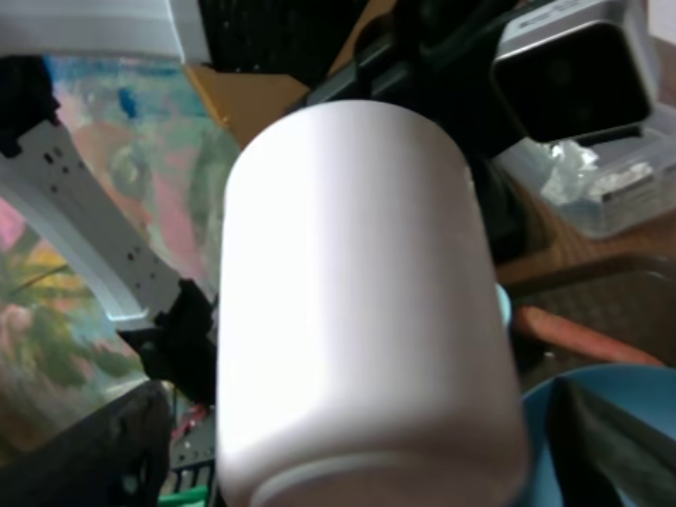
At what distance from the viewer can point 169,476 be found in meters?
0.46

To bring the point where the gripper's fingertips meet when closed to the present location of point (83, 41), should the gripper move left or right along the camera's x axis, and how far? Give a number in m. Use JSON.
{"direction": "left", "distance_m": 0.146}

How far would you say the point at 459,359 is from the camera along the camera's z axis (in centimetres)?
7.9

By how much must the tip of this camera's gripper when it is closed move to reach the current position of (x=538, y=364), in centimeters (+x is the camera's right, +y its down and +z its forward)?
(18.3, 6.8, 32.1)

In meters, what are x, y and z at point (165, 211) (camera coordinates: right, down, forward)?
(-0.378, -0.091, 1.010)

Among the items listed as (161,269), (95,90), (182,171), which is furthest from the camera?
(182,171)

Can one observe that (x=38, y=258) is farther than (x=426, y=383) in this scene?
Yes

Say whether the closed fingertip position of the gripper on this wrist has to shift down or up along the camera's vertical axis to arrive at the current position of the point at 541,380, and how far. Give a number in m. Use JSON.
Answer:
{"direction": "down", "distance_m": 0.080}

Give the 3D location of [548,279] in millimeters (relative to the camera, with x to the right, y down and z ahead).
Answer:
(226, 28, 484)

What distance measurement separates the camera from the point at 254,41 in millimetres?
230

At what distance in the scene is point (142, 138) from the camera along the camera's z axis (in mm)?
915

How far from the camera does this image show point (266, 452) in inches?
3.08

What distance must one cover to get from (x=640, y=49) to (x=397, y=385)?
0.13m

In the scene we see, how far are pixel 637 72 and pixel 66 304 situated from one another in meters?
1.37

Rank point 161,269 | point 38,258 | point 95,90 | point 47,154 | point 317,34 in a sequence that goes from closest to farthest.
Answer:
point 317,34
point 47,154
point 161,269
point 95,90
point 38,258

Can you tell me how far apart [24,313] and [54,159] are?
1100 millimetres

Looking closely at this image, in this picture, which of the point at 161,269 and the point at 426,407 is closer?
the point at 426,407

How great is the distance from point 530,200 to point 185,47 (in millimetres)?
489

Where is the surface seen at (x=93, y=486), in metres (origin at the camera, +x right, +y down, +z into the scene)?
(-0.036, 0.035, 0.068)

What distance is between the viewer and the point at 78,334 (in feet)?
4.22

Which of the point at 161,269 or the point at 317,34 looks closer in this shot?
the point at 317,34

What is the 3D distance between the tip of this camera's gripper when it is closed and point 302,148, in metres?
0.06

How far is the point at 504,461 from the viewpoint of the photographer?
77mm

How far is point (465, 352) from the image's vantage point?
80mm

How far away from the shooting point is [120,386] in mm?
1423

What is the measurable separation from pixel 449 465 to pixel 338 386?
0.073 feet

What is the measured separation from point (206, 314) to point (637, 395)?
40.7cm
